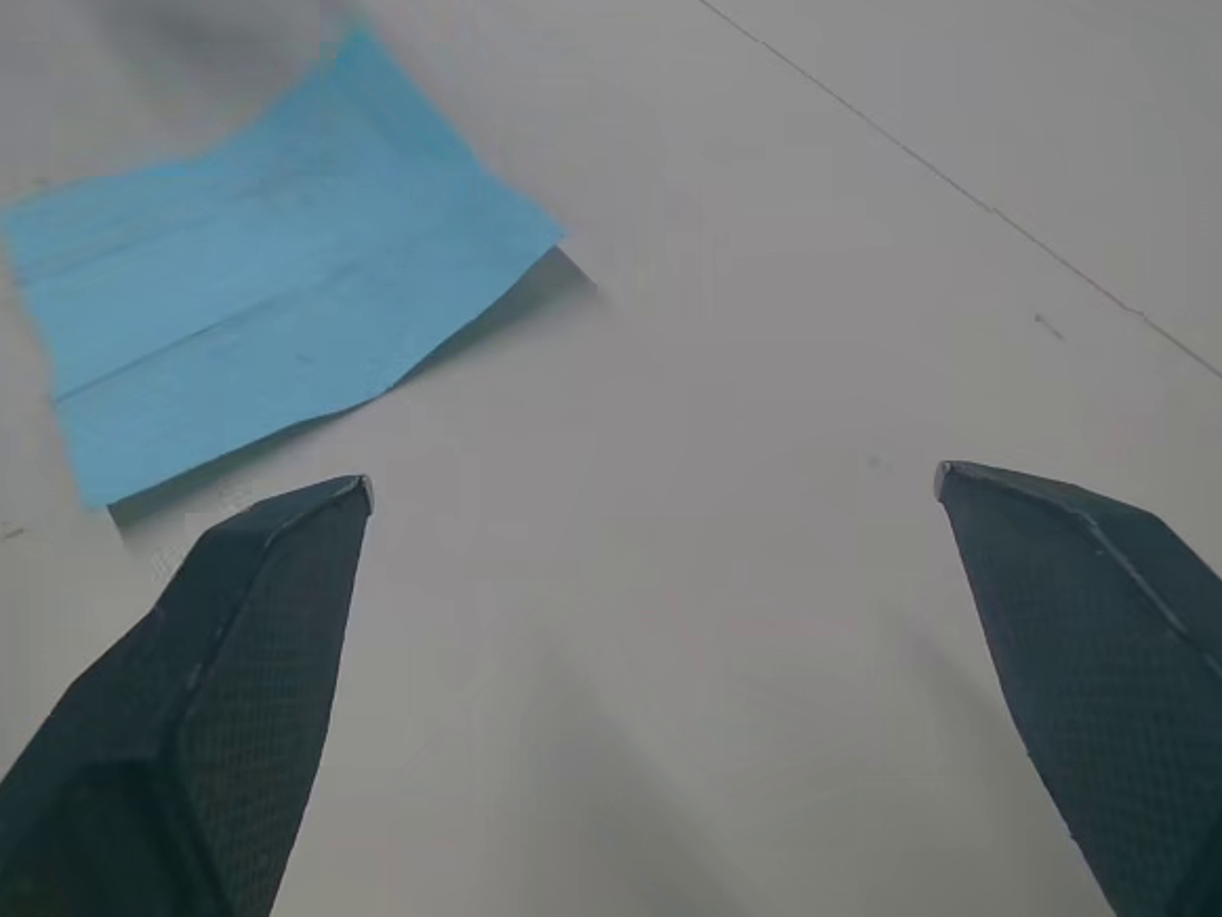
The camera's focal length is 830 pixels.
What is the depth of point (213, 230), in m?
0.244
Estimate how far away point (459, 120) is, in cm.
27.5
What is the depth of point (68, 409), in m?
0.203
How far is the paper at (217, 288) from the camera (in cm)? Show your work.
Actual span: about 13.0 cm
Endpoints: (54, 372), (474, 158)
Apparent span = sqrt((474 - 54)^2 + (372 - 158)^2) = 471 px
Distance from the camera = focal length * actual span / apparent span = 830 * 13.0 / 471 = 22.9 cm
